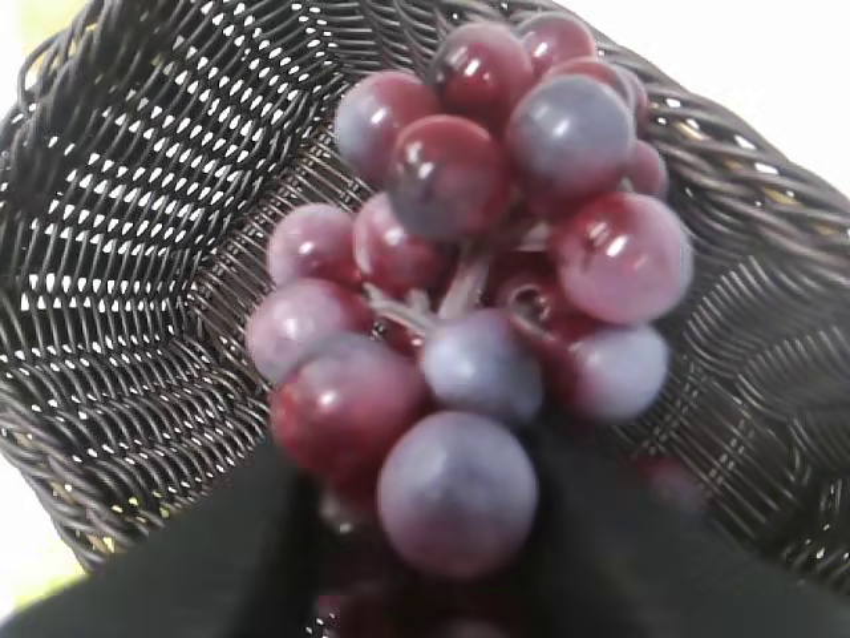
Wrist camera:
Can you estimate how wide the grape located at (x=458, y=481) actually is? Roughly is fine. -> Roughly 2 cm.
